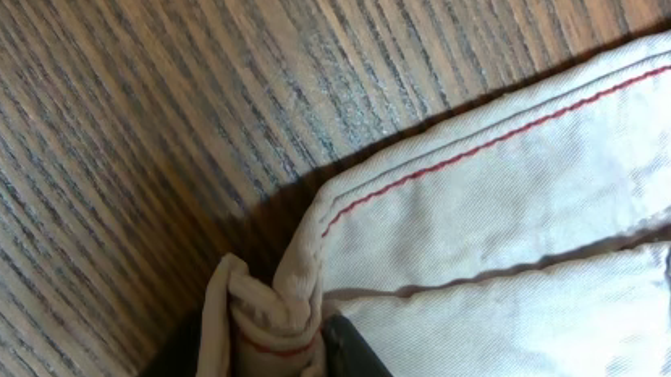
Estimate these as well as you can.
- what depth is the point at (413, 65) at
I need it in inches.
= 3.7
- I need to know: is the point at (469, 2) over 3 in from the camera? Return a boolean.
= True
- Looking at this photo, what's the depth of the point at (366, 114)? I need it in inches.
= 3.7
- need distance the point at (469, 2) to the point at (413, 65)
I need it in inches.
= 0.6
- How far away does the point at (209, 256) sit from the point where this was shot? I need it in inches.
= 3.7
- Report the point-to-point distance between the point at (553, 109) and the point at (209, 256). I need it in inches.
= 2.7
